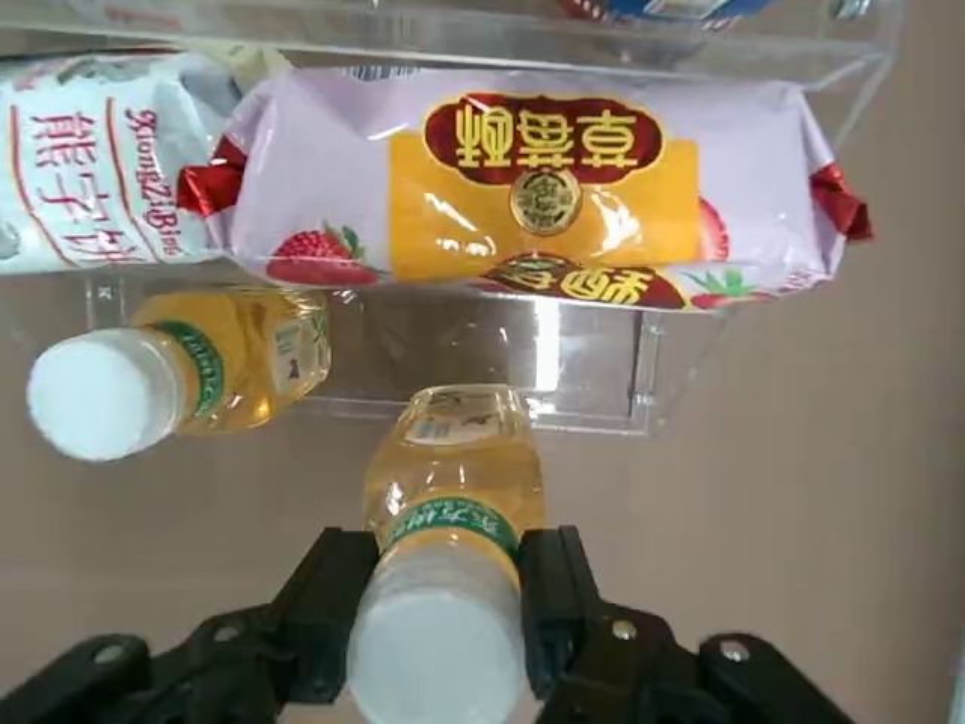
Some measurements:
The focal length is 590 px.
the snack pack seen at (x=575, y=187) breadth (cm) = 7.1
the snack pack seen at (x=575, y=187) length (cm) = 17.5
